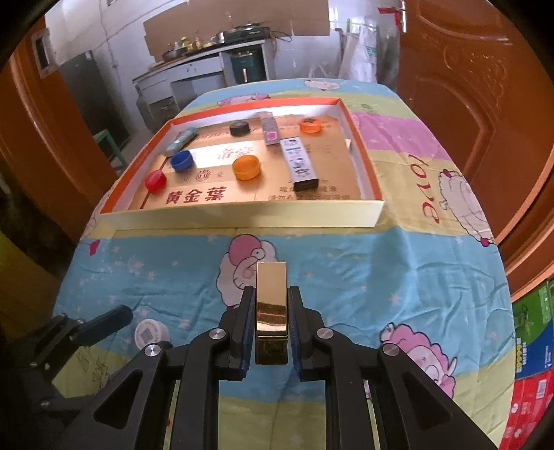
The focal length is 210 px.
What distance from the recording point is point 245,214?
172 millimetres

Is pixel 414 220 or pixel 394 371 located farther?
pixel 414 220

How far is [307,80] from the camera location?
0.44 meters

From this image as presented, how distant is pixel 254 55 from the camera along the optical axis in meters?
1.19

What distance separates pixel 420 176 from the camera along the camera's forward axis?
0.660 feet

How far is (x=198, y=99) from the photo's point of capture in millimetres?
480

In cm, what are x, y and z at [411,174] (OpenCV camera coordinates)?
(16.1, -7.2, 20.4)

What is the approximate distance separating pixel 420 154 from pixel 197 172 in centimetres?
29.8

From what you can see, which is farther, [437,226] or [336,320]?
[437,226]

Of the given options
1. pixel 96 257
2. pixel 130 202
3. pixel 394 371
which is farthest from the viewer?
pixel 130 202

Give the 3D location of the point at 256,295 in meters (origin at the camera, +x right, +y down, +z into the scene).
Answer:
(-0.009, 0.032, 0.116)

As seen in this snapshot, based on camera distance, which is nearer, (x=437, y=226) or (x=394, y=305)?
(x=394, y=305)

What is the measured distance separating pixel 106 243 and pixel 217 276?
0.551 feet

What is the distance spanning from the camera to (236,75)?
133.4 cm

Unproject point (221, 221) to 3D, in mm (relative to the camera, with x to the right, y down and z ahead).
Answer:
(-46, -14, 183)

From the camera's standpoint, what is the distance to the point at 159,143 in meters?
0.30

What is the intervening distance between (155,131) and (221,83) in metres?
0.89

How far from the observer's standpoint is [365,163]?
0.608 ft

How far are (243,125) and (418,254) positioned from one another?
274 millimetres

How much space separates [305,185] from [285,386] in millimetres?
170

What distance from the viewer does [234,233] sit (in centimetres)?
18.6

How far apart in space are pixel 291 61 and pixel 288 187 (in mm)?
1951

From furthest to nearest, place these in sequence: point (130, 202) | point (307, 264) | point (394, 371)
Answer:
point (130, 202), point (307, 264), point (394, 371)
